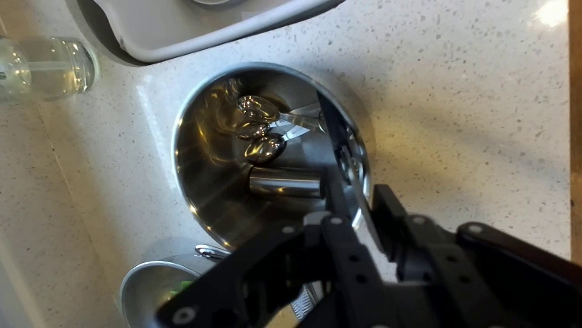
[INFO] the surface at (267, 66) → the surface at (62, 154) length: 39.9 cm
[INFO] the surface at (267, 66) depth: 23.7 cm
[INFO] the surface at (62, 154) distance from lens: 47.9 cm
